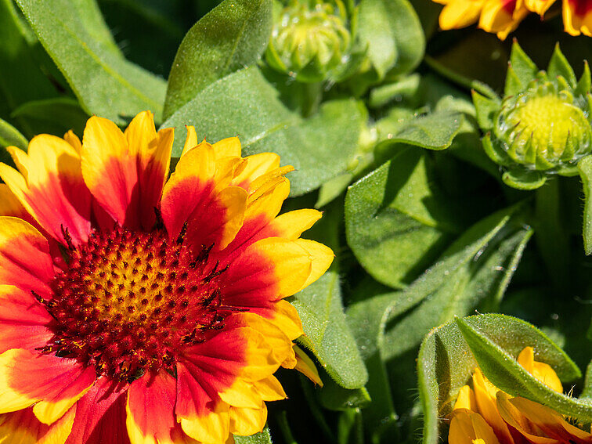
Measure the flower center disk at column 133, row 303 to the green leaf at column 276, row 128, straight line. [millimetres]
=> 46
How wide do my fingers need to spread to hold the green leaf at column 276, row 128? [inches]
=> 0.8
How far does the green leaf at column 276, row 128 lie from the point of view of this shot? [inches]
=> 9.1
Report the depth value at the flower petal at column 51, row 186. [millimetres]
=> 216
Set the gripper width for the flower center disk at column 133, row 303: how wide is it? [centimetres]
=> 3.1
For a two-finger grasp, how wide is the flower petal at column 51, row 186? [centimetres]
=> 1.2
